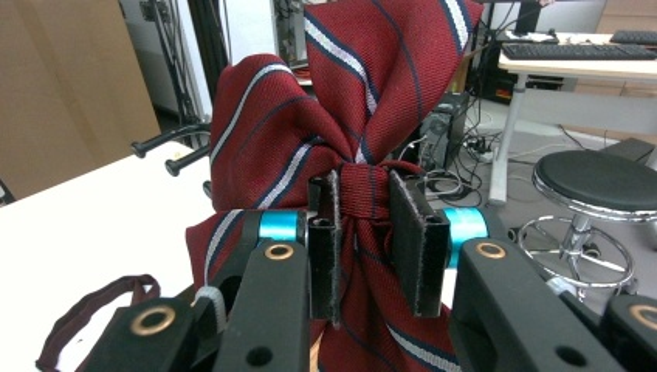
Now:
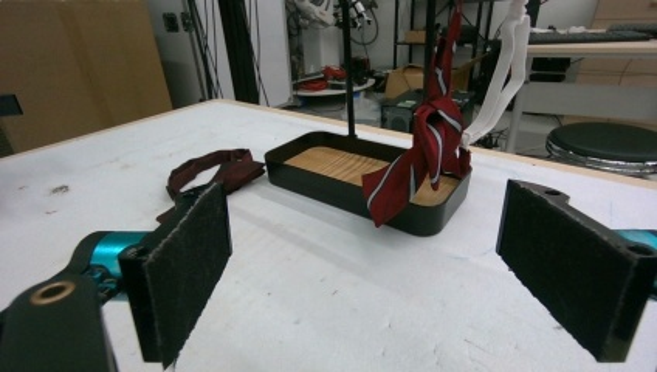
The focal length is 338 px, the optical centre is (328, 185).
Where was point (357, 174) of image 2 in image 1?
hidden
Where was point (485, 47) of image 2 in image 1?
[486, 36]
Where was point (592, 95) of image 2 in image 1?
[590, 107]
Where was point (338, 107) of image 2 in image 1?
hidden
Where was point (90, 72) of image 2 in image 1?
[59, 71]
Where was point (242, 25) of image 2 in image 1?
[214, 29]
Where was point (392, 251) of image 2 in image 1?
out of view
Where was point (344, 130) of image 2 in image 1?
hidden
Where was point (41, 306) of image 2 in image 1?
on the gripper
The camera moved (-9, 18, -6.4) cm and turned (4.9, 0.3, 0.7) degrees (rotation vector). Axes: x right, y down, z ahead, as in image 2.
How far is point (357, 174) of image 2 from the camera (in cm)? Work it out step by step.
In image 1: hidden, so can't triangulate
Depth by eye: about 35.9 cm
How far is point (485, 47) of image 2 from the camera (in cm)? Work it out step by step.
In image 1: (486, 36)
Lens distortion: small
Without the rotation = (486, 36) rotated by (-4.9, -0.3, -0.7) degrees = (477, 68)
Parallax in y = 68 - 47 = 21 px
Pixels from centre = 68 - 185 = -117 px
Depth = (focal length * move down - pixels from centre * move ahead) / parallax = (338 * 18 - (-117) * (-6.4)) / 21 = (6084 - 748.8) / 21 = 5335.2 / 21 = 254.1 cm
